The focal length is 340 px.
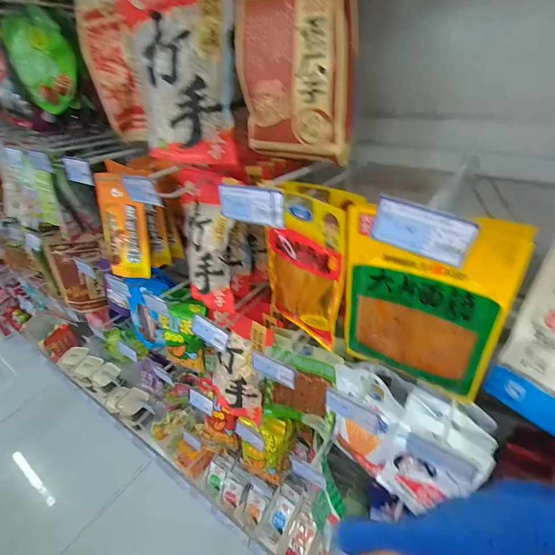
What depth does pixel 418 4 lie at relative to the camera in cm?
50.1

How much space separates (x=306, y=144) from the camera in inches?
17.48

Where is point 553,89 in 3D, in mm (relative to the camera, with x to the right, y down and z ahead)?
(388, -264, 472)

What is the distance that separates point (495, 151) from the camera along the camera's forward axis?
1.745 ft

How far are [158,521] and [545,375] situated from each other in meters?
1.703

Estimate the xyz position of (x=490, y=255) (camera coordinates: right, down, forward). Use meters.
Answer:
(0.217, -0.022, 0.342)

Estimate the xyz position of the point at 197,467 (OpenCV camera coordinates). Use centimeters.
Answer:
(-30.5, 72.3, 128.0)

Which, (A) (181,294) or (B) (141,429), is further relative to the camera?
(B) (141,429)

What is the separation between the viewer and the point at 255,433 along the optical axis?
0.757 meters

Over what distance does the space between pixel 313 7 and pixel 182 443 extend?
1.411 metres

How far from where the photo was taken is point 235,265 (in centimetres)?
69.4

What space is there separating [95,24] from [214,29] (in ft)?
0.878

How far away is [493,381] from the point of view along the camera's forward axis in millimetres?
454

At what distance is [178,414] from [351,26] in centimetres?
142.6

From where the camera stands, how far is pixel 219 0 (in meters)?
0.441

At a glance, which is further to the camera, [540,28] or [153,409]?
[153,409]

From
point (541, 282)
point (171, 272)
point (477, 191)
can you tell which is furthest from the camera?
point (171, 272)

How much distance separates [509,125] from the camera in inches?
20.18

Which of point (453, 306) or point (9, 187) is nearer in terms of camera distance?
point (453, 306)

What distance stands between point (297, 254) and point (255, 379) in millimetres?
304

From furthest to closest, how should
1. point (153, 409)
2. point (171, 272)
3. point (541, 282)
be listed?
point (153, 409) → point (171, 272) → point (541, 282)

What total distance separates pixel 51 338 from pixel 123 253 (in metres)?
1.474

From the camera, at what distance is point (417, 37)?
1.719 ft
